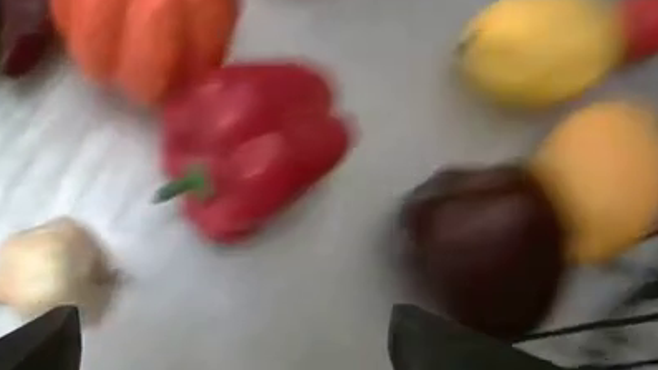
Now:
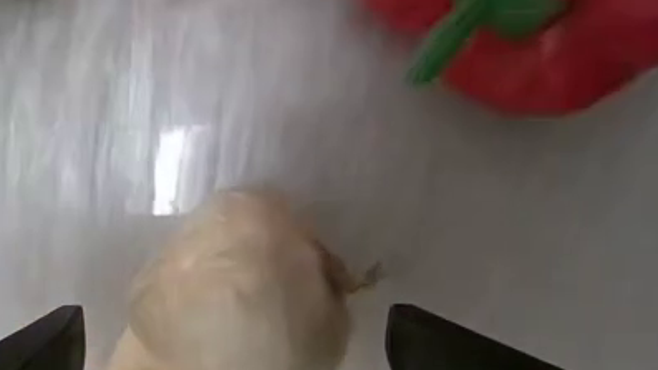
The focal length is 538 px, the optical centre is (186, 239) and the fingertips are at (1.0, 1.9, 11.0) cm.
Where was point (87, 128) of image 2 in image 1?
[15, 170]
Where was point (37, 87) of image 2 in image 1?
[1, 138]
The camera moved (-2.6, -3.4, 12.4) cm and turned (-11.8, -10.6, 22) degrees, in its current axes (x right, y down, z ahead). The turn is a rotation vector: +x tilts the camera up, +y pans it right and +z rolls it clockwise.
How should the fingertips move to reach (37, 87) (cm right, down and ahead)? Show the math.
In image 1: (1, 138)
Lens distortion: small
With the camera's turn undone = (1, 138) rotated by (11.8, 10.6, -22) degrees = (54, 88)
Shift in x = 54 - 37 = 17 px
Pixels from centre = 54 - 186 = -132 px
Depth = (focal length · move right - pixels from centre · move ahead) / shift = (538 · (-2.6) - (-132) · 12.4) / 17 = (-1398.8 - (-1636.8)) / 17 = 238 / 17 = 14.0 cm
Right of the camera = (x - centre x) · depth / focal length = (37 - 186) · 14.0 / 538 = -3.9 cm
Down from the camera = (y - centre y) · depth / focal length = (87 - 239) · 14.0 / 538 = -4.0 cm
From the fingertips = (right, down, depth) - fingertips = (-3.9, -4.0, 14.0) - (1.0, 1.9, 11.0) = (-4.9, -5.9, 3.0) cm
Between the fingers? no
